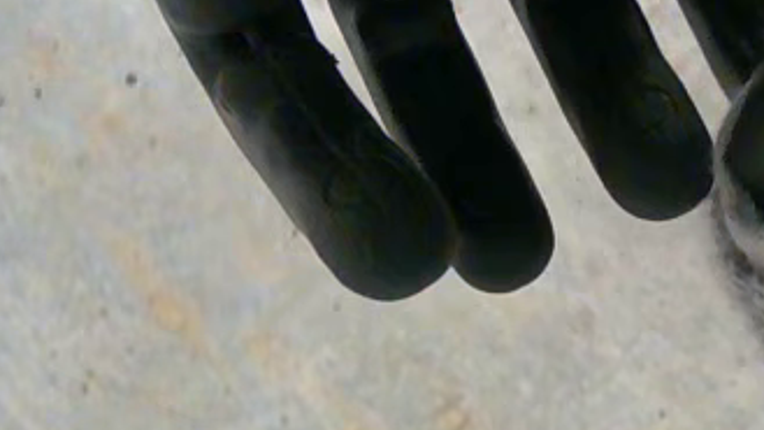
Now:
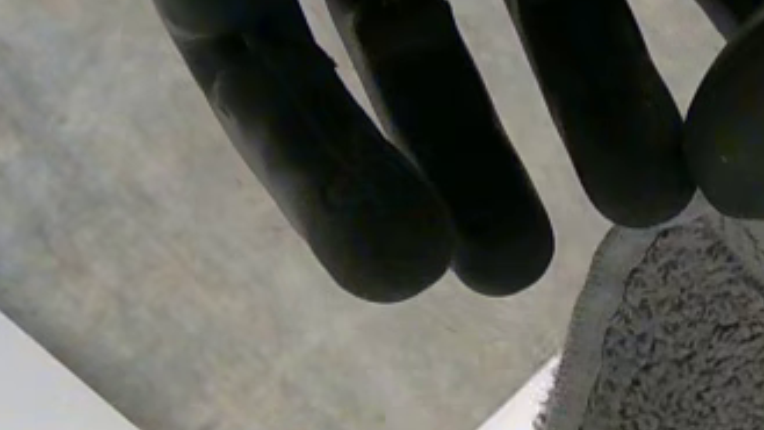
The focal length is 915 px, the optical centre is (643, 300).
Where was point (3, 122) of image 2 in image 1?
out of view
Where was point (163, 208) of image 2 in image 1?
out of view
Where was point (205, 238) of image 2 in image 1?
out of view
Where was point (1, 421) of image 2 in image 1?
out of view
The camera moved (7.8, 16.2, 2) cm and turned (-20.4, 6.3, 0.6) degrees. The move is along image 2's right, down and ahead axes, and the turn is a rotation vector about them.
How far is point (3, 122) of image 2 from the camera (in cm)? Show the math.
Same point in image 1: out of view, so can't triangulate
Depth by eye ≈ 59.0 cm
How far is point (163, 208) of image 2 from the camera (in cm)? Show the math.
Same point in image 1: out of view, so can't triangulate
Depth by eye ≈ 62.1 cm
